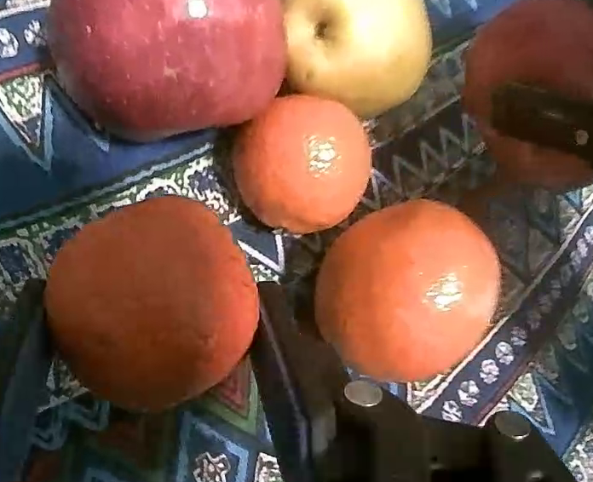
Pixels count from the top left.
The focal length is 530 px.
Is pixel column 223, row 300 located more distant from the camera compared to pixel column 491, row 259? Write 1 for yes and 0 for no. 0
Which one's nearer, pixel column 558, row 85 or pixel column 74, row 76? pixel column 74, row 76
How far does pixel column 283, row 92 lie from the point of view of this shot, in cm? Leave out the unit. 17.6
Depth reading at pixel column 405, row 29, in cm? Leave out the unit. 17.0
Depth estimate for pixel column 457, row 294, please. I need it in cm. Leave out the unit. 15.4
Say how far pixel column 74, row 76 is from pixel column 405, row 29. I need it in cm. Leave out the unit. 11.3
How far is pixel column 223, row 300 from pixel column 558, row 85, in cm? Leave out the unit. 13.9
